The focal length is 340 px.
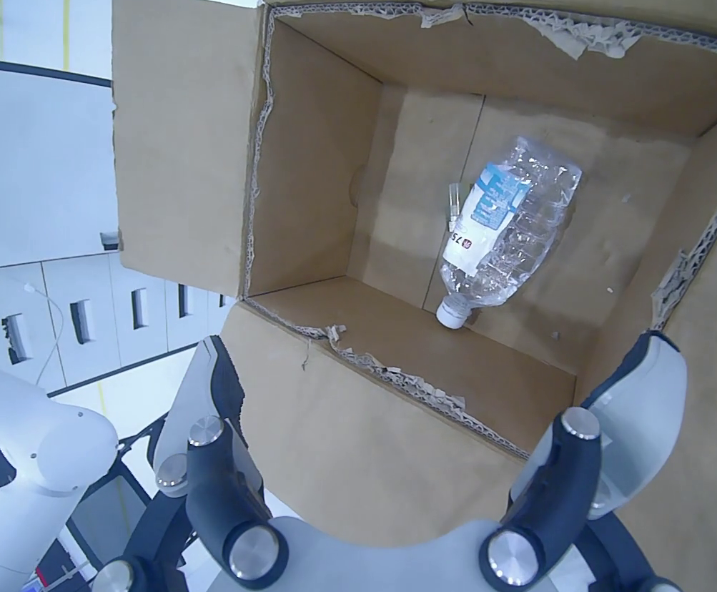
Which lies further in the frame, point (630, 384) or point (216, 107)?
point (216, 107)

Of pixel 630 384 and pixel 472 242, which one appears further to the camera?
pixel 472 242

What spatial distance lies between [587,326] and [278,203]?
0.312 m

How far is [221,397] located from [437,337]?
257 mm

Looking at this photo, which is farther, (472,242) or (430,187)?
(430,187)

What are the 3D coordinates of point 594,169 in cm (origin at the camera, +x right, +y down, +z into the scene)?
(20.3, -10.7, 27.3)

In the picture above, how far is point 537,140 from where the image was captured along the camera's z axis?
0.965 feet

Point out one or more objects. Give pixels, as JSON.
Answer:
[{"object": "small slim vial", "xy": [454, 199]}]

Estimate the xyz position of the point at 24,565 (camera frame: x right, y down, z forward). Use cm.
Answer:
(-39.3, 31.4, 38.8)

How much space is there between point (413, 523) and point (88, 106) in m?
0.918

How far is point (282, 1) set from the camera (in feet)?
0.745

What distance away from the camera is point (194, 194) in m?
0.308

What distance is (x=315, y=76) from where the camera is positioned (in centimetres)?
29.8

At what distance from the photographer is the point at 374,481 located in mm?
236

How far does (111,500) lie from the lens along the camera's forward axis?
1.462m

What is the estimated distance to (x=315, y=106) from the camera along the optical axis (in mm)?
311

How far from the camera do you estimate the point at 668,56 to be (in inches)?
5.38
